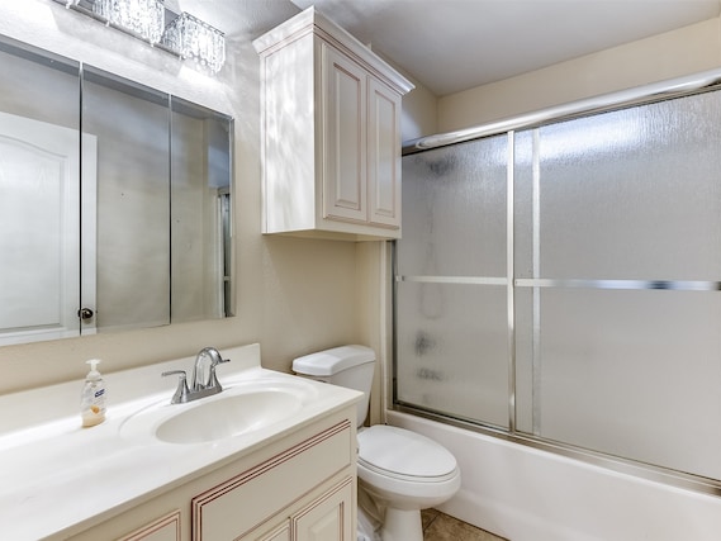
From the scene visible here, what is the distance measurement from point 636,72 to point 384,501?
256 cm

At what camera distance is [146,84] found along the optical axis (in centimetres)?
113

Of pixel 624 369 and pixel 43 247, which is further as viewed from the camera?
pixel 624 369

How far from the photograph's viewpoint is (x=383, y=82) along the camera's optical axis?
1.65 metres

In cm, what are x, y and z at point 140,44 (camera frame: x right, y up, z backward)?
(-69, 71, -112)

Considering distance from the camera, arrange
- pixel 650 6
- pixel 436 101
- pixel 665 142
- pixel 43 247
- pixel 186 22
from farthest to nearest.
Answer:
pixel 436 101 → pixel 650 6 → pixel 665 142 → pixel 186 22 → pixel 43 247

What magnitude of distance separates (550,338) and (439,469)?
2.53 feet

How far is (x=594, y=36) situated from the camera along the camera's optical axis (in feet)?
6.50

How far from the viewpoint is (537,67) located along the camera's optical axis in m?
2.30

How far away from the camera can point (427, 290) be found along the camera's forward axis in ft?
6.70

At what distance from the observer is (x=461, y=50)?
2096 mm

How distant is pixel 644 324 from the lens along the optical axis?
1.49m

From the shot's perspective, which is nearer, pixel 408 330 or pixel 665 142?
pixel 665 142

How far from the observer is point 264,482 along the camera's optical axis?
848mm

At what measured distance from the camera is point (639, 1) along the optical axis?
1732 mm

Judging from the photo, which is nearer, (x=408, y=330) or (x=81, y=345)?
(x=81, y=345)

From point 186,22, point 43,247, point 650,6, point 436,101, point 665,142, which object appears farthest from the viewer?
point 436,101

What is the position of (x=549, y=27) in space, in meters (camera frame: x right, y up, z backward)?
(0.98, 1.26, -1.90)

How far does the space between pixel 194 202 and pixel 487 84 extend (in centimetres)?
217

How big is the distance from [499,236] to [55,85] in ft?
5.77

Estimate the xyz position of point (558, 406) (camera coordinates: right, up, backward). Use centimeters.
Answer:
(90, -62, -167)

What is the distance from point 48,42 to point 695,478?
8.37 ft

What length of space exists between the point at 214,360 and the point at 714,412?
1802 millimetres
